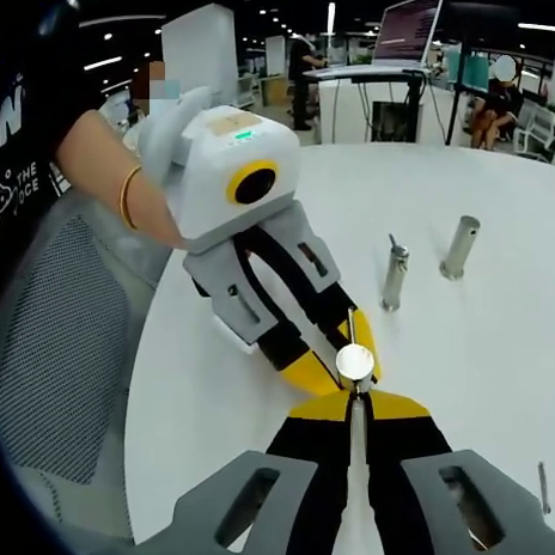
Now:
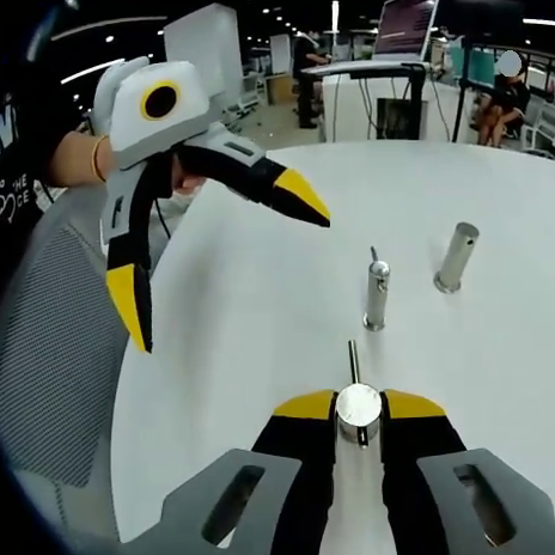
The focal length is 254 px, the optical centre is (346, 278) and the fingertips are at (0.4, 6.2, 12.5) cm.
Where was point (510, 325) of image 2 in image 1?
[509, 309]
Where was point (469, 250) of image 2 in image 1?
[471, 240]
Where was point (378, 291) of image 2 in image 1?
[399, 271]
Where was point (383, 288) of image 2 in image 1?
[404, 268]
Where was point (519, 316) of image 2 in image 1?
[518, 301]
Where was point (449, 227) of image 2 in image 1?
[452, 220]
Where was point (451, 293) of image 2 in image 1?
[455, 280]
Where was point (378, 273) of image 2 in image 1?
[400, 254]
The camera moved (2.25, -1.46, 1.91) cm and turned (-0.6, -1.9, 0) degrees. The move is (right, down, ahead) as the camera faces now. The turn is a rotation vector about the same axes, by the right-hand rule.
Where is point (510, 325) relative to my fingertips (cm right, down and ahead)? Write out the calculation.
Match in image 1: (509, 309)
Lens distortion: too large to triangulate
Depth by eye ≈ 19.2 cm
Right of the camera ≈ 14.8 cm
Down from the camera ≈ 4.3 cm
Offset = (right, down, depth) − fingertips = (14.8, 4.3, 19.2) − (0.4, 6.2, 12.5) = (14.4, -1.9, 6.7) cm
Between the fingers? no
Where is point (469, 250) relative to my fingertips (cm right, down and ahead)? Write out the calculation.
Match in image 1: (471, 240)
Lens distortion: too large to triangulate
Depth by eye ≈ 18.2 cm
Right of the camera ≈ 9.7 cm
Down from the camera ≈ -2.2 cm
Offset = (right, down, depth) − fingertips = (9.7, -2.2, 18.2) − (0.4, 6.2, 12.5) = (9.3, -8.4, 5.7) cm
Between the fingers? no
